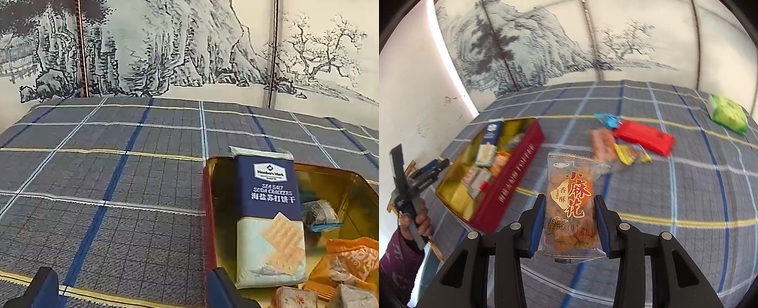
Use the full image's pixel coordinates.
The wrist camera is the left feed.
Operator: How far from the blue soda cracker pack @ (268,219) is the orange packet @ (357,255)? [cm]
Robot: approximately 8.1 centimeters
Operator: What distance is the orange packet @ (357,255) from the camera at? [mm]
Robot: approximately 180 millimeters
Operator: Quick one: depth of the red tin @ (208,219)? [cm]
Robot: approximately 18.1 centimeters
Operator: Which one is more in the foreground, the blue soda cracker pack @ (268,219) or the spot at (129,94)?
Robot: the blue soda cracker pack @ (268,219)
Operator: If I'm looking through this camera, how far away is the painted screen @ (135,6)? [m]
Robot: approximately 0.617 meters
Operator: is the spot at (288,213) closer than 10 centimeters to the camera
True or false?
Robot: false
